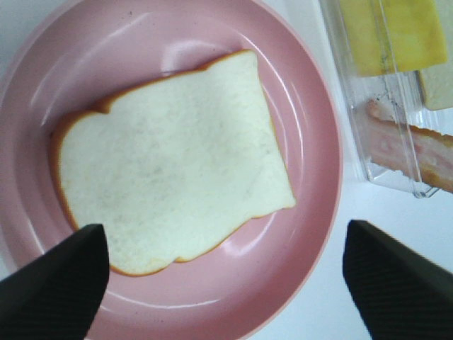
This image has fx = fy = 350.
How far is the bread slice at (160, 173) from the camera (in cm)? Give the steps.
True size ≈ 12.6 cm
Edge pixels: (64, 207), (274, 135)
Size in pixels = sqrt((274 - 64)^2 + (207 - 135)^2) = 222 px
Distance = focal length * true size / size in pixels = 350 * 12.6 / 222 = 19.9 cm
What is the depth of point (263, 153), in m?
0.218
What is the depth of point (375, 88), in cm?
26.7
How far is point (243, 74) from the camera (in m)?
0.209
